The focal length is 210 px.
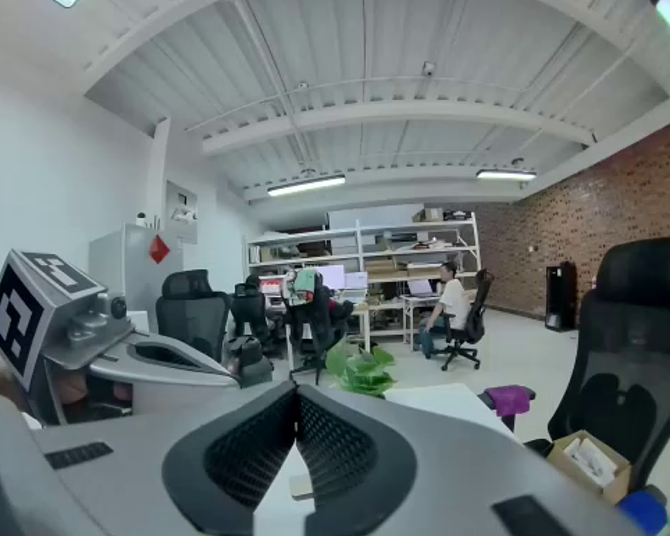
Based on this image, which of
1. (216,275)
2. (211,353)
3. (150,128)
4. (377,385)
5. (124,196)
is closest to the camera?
(377,385)

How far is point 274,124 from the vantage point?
1.986 m

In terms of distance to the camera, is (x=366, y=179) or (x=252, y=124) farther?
(x=366, y=179)

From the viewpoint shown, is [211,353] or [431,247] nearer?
[211,353]

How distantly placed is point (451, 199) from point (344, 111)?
2.913m

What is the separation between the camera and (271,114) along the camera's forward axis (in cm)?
194.7

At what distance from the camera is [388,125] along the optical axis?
2368 mm

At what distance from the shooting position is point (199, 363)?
5.82 inches

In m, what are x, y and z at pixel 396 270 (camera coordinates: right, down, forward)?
(0.980, 0.028, 3.327)

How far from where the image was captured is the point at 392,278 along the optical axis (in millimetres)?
3211

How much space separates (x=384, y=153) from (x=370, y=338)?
285.1 cm

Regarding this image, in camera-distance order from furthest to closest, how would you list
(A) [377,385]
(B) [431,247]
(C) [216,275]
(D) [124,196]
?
1. (B) [431,247]
2. (C) [216,275]
3. (D) [124,196]
4. (A) [377,385]

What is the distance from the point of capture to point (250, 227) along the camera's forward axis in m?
3.730

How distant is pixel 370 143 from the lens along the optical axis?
8.967 ft

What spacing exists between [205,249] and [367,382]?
236.0cm

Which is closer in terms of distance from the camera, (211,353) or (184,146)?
(211,353)

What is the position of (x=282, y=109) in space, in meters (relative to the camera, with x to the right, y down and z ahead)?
(-0.489, -1.707, 1.903)

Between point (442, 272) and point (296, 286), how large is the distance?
1715 mm

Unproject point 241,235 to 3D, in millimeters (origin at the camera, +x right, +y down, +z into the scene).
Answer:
(-1586, -578, 3334)

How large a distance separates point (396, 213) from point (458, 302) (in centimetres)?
342.4

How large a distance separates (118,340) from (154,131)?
2724mm

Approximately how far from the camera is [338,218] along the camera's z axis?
5258mm

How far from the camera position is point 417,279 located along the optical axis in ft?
10.243
